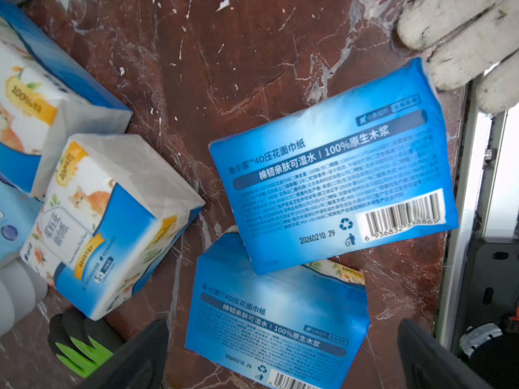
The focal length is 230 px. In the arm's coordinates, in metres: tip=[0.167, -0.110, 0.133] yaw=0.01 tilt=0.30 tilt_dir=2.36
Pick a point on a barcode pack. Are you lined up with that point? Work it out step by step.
Barcode pack: at (279, 305)
Where the gripper would land: (304, 262)
Gap right in the image ≈ -0.016 m
Gap up in the image ≈ -0.034 m
Image right, in the arm's axes = (cos(yaw), sin(yaw)) = (cos(0.01), sin(0.01)) = (1.000, 0.010)
Image up, in the arm's axes = (-sin(yaw), cos(yaw)) = (-0.010, 1.000)
Move = gap right × image right + gap up × image up = -0.016 × (1.000, 0.010) + (-0.034) × (-0.010, 1.000) = (-0.016, -0.034) m
Target = tip + move = (0.167, -0.110) + (-0.016, -0.034) = (0.151, -0.144) m
Length of the move = √((-0.016)² + (-0.034)²) = 0.038 m
Lined up (within 0.02 m)? 0.038 ≥ 0.02, so no
